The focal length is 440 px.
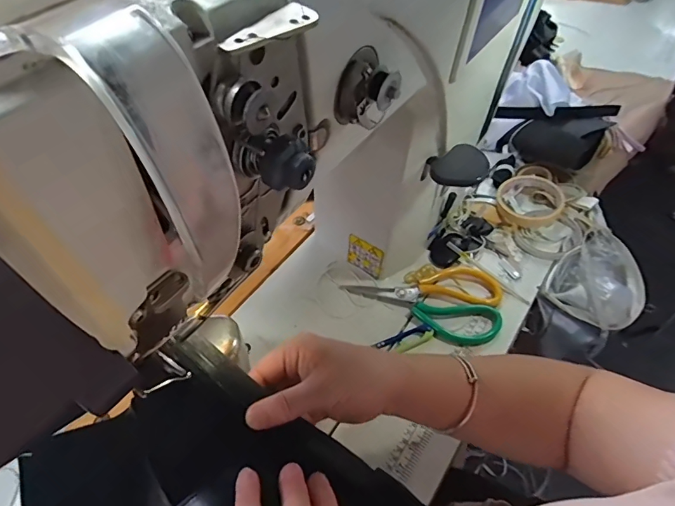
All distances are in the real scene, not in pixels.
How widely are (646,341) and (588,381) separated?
1.113 m

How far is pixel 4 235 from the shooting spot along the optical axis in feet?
0.394

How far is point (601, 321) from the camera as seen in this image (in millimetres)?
555

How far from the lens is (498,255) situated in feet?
1.939

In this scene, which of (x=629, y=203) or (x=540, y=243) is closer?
(x=540, y=243)

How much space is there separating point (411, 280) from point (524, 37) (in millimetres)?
297

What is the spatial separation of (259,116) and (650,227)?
5.790ft

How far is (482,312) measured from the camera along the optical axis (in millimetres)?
531

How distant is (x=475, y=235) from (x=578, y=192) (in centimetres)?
18.8

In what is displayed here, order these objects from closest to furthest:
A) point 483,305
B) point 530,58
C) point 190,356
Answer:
point 190,356 → point 483,305 → point 530,58

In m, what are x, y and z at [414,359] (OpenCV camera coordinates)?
(0.061, 0.084, 0.347)

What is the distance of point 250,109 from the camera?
0.151 meters

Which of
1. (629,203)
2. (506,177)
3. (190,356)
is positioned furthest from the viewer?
(629,203)

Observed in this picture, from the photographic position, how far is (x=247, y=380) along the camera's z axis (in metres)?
0.316

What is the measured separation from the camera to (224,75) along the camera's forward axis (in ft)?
0.499

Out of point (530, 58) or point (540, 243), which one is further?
point (530, 58)

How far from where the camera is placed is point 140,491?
29.1 cm

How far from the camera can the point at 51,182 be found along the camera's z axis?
127mm

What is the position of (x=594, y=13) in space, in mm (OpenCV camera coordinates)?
(597, -555, 1025)

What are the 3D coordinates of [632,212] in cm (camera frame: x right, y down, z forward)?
(101.4, -14.1, 152.2)

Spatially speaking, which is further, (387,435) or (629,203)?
(629,203)

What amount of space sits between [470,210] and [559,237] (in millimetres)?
121

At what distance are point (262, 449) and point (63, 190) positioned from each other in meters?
0.219
